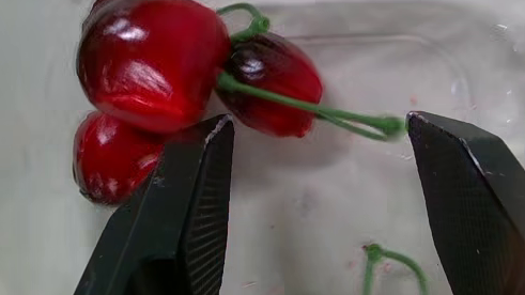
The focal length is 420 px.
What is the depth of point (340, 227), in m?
0.124
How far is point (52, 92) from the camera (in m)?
0.131
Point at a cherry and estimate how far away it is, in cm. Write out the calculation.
Location: (154, 49)
Opposite edges: (85, 29), (213, 84)
Span in pixels = sqrt((213 - 85)**2 + (84 - 29)**2) = 139 px
Real span ~ 3.2 cm
Depth = focal length * real span / span in pixels = 420 * 3.2 / 139 = 9.7 cm
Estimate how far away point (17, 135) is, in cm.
13.0
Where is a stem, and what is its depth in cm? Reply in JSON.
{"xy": [259, 26], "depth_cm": 12.4}
